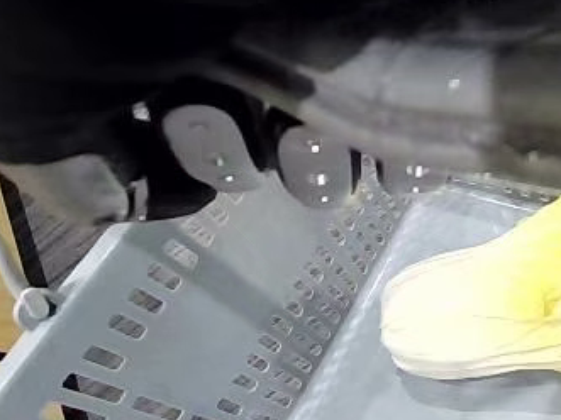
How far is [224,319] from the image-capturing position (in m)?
0.286

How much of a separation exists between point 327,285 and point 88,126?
0.287 meters

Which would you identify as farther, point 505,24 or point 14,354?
point 14,354

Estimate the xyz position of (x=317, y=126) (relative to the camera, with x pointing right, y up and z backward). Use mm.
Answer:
(5, 11, -67)

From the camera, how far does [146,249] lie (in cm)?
23.5

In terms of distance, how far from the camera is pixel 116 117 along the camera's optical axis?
7.8cm

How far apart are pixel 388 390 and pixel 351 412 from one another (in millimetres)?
30

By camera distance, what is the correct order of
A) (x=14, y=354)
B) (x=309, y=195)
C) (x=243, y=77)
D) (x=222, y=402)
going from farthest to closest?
(x=222, y=402)
(x=14, y=354)
(x=309, y=195)
(x=243, y=77)

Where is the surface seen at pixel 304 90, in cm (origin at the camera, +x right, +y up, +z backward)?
(0.3, 1.5, -6.4)

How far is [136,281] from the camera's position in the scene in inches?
9.34

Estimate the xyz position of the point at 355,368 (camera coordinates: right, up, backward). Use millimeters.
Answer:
(52, -110, -353)

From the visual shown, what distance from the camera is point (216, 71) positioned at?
7.1 centimetres

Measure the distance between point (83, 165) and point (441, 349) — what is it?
0.262m

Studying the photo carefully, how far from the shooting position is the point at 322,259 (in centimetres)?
33.5

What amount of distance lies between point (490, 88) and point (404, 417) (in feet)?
1.030

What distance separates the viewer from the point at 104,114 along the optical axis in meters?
0.072

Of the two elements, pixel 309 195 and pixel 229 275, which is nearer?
pixel 309 195

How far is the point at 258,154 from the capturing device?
3.46 inches

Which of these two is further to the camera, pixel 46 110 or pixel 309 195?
pixel 309 195

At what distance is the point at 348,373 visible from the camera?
35.3 cm

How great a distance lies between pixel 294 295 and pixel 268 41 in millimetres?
271

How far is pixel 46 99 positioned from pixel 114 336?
0.191m

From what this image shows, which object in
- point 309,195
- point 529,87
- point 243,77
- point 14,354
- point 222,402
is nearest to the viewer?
point 529,87
